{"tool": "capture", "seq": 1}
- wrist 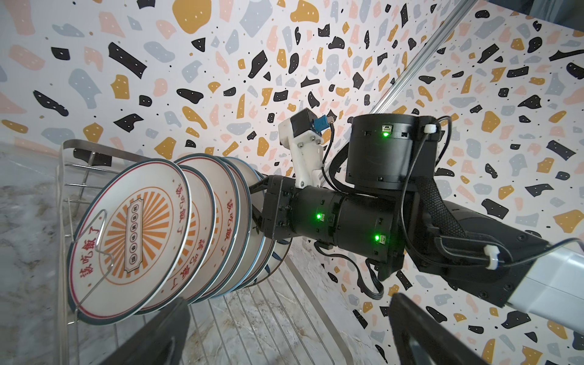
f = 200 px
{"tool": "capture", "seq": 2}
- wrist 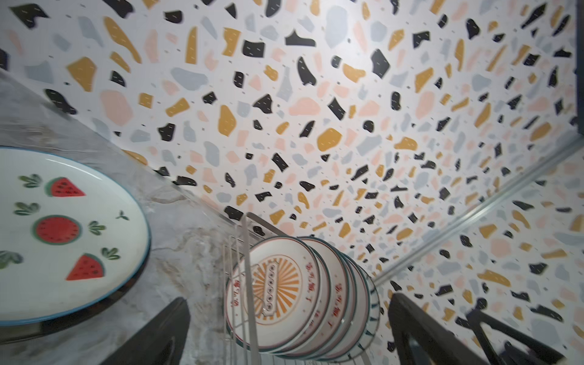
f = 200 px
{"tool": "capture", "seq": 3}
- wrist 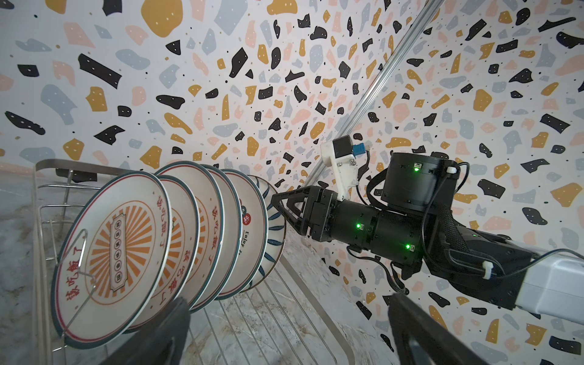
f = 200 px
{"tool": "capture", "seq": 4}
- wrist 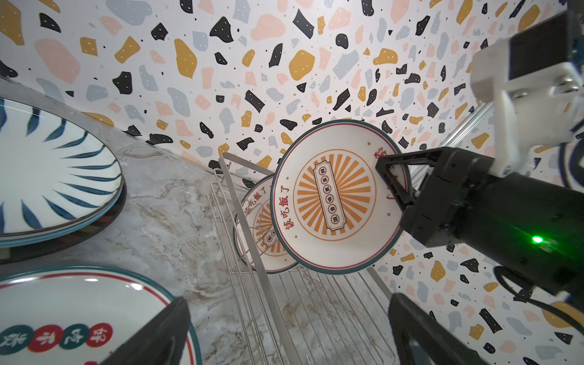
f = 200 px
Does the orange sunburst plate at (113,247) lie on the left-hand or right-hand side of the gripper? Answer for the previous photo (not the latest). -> Left, as far as I can tell.
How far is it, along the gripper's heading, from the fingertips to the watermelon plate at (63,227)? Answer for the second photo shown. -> About 0.14 m along the axis.
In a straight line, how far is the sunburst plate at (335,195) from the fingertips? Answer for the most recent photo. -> My estimate: 0.19 m.
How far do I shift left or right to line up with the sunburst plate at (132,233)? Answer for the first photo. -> Roughly 0.19 m to the left.
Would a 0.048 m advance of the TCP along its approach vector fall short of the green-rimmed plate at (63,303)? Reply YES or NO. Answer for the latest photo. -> YES
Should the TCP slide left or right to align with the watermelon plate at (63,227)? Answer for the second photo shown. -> I'm going with left.
